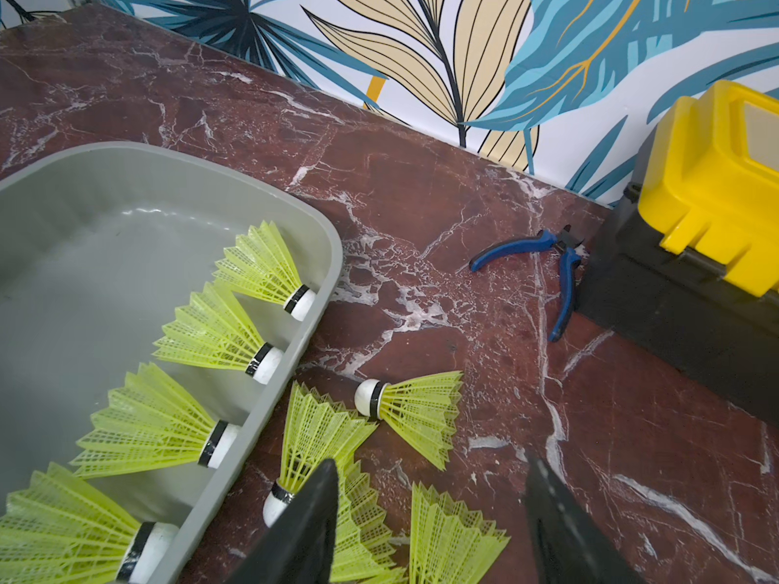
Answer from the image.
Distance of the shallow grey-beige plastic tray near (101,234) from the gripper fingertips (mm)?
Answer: About 375 millimetres from the shallow grey-beige plastic tray near (101,234).
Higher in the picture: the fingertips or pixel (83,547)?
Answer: The fingertips are higher in the picture.
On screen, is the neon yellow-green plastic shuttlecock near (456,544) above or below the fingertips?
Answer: The neon yellow-green plastic shuttlecock near (456,544) appears below the fingertips in the shot.
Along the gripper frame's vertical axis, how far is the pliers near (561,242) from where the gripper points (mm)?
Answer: The up/down offset of the pliers near (561,242) from the tool axis, in the gripper frame, is 40 millimetres down.
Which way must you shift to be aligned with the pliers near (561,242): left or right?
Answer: right
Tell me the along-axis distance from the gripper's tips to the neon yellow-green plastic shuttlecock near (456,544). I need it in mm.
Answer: 50 millimetres in the pointing direction.
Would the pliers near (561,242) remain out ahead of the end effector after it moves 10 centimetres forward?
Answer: yes
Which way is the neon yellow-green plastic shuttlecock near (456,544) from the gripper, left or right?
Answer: Right, I think.
